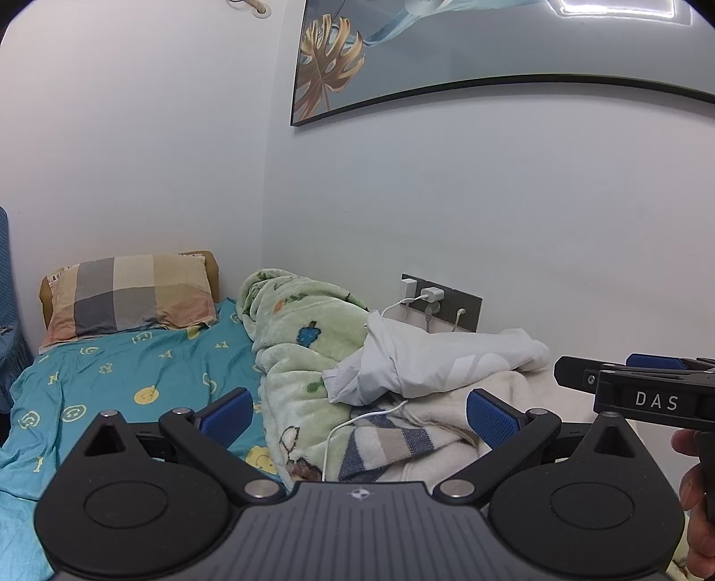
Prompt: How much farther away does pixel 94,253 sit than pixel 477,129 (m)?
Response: 0.445

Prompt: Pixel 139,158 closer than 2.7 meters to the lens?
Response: Yes

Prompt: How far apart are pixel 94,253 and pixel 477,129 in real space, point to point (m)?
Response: 1.546

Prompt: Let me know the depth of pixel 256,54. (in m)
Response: 1.304

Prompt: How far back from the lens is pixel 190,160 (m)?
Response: 1.312

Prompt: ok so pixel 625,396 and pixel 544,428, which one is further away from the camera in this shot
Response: pixel 625,396

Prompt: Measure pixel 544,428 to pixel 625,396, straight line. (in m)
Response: 0.090

